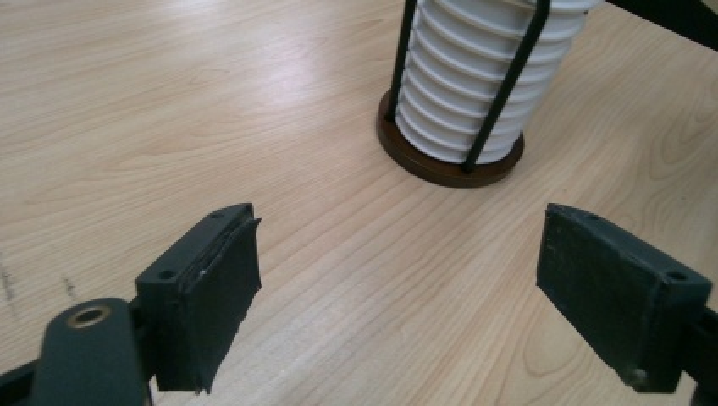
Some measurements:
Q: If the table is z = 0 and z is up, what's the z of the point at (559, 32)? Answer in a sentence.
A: Measured up from the table, the point at (559, 32) is at 10 cm.
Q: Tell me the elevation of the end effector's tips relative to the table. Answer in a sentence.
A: The fingertips are 8 cm off the table.
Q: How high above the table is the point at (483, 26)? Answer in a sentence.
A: Measured up from the table, the point at (483, 26) is at 10 cm.
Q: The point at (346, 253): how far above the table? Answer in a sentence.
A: Relative to the table, the height of the point at (346, 253) is 0 cm.
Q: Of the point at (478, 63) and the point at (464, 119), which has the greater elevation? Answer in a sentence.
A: Of the point at (478, 63) and the point at (464, 119), the point at (478, 63) is higher.
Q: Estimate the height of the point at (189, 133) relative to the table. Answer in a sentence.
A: The point at (189, 133) is 0 cm above the table.
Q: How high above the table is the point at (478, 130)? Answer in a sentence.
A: The point at (478, 130) is 4 cm above the table.
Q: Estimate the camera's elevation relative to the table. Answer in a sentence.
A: The lens's height over the table is 18 cm.
